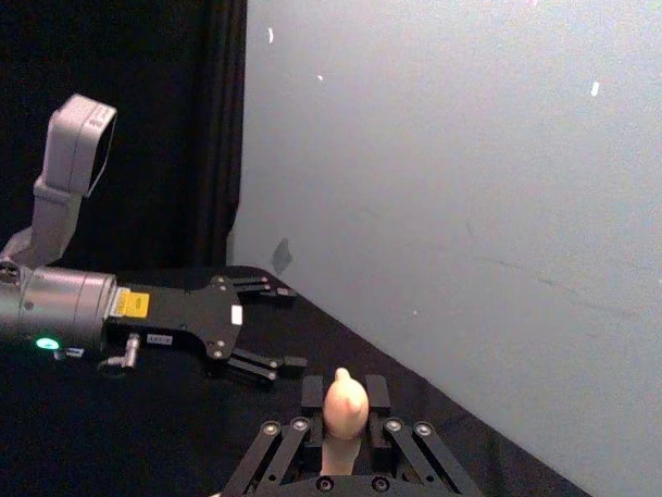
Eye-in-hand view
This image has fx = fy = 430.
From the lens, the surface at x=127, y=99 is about 851 millimetres away.
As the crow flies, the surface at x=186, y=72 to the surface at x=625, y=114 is 805 millimetres.
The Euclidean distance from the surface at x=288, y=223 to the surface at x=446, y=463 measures 704 millimetres.
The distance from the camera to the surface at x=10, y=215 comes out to 803 millimetres.
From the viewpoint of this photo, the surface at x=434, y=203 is 538 millimetres away.
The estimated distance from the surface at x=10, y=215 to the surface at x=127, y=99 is 317 millimetres.
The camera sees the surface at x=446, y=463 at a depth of 119 millimetres.
